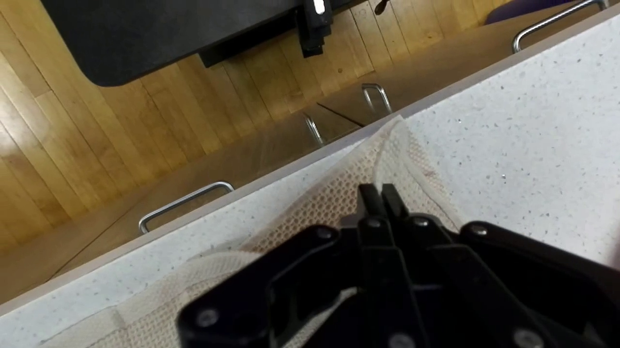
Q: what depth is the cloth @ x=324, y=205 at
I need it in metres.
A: 0.242
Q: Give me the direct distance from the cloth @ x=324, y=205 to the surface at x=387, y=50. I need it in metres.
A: 0.949
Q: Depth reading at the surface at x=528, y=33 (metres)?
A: 0.369
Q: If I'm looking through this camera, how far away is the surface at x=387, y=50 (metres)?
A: 1.079
